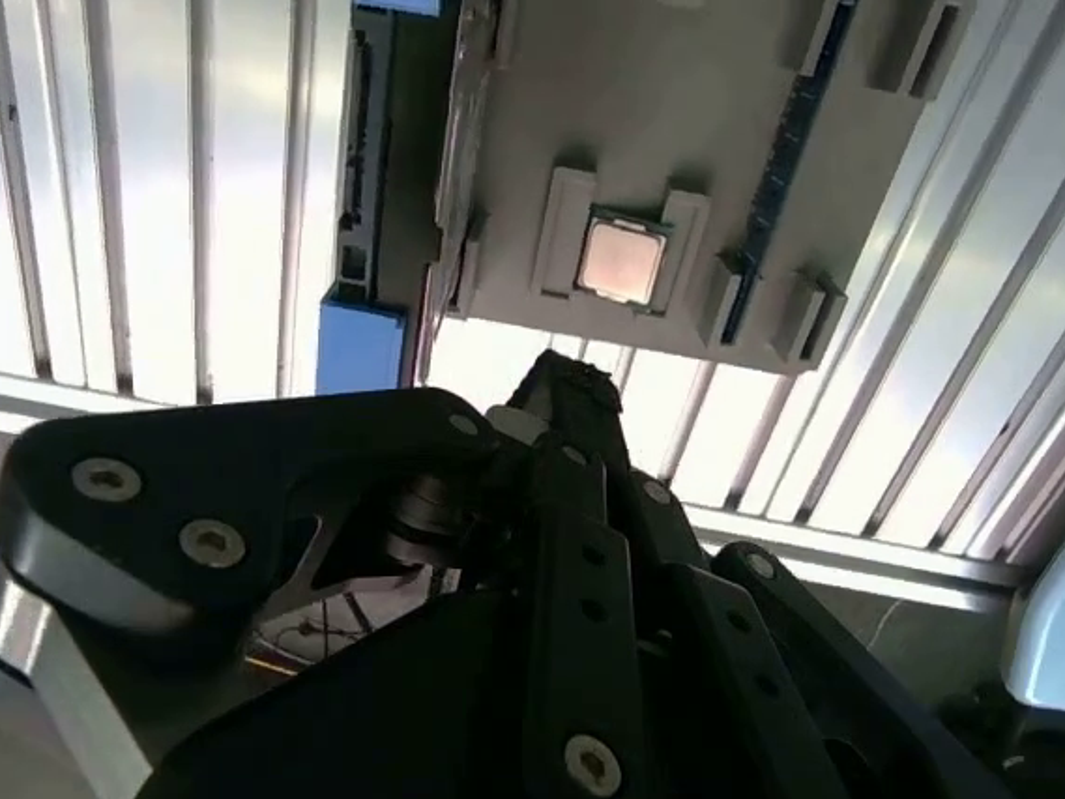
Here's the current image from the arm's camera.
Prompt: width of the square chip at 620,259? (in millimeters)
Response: Approx. 32 mm.

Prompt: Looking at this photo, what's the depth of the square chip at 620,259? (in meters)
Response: Approx. 0.31 m.

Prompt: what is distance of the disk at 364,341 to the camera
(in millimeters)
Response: Approx. 181 mm.

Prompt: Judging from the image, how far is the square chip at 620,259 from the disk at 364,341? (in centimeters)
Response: Approx. 16 cm.

